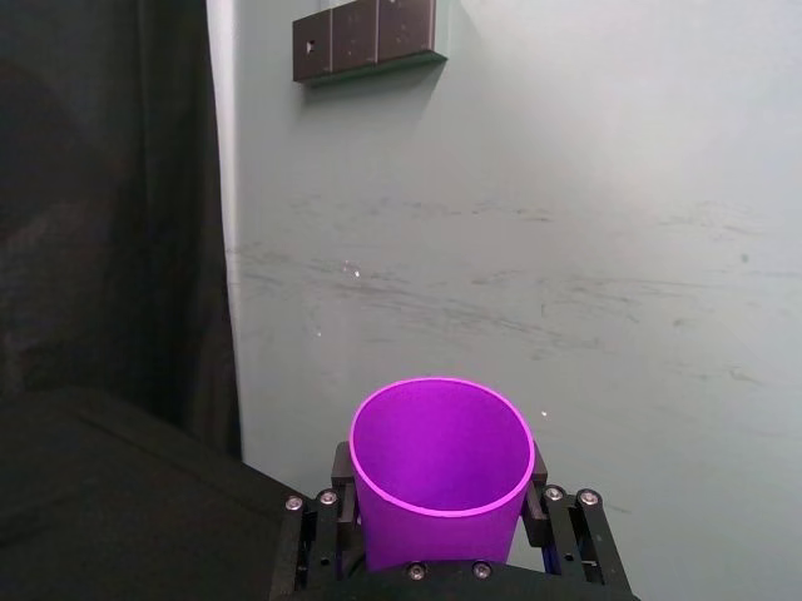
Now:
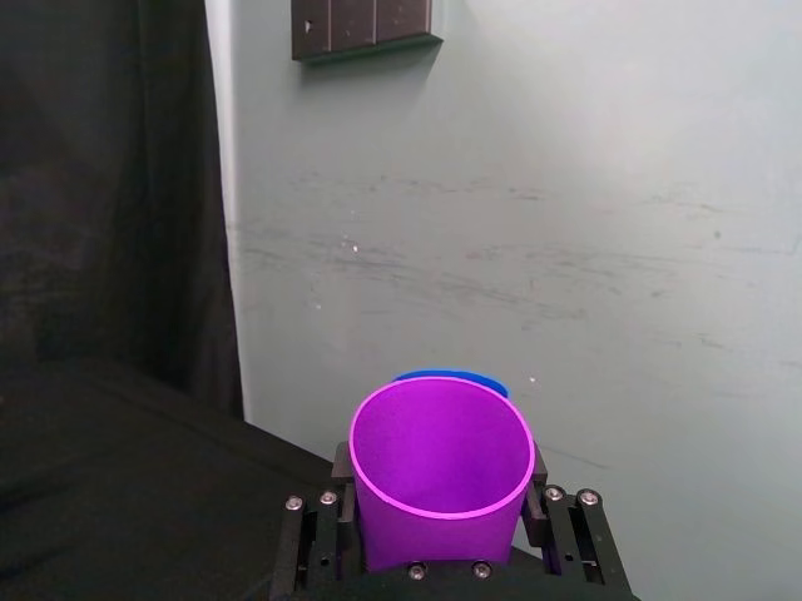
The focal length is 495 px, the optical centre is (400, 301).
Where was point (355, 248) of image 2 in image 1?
[357, 273]
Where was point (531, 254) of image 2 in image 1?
[542, 280]
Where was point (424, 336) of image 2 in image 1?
[428, 366]
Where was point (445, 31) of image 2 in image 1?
[449, 49]
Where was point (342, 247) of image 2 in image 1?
[344, 272]
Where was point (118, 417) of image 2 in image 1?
[99, 453]
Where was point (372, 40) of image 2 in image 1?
[374, 59]
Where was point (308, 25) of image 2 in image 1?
[310, 46]
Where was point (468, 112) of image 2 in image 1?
[473, 131]
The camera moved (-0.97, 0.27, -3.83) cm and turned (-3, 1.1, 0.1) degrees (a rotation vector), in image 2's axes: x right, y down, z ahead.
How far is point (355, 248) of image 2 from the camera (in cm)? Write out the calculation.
Match in image 1: (357, 273)
Lens distortion: small
Without the rotation = (357, 273) rotated by (3, -1.1, -0.1) degrees = (347, 247)
Disparity in x = 347 - 355 = -8 px, too small to triangulate
Depth: about 81.9 cm
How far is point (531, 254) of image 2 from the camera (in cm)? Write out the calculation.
Match in image 1: (542, 280)
Lens distortion: small
Without the rotation = (542, 280) rotated by (3, -1.1, -0.1) degrees = (532, 254)
Disparity in x = 532 - 531 = 1 px, too small to triangulate
Depth: about 63.2 cm
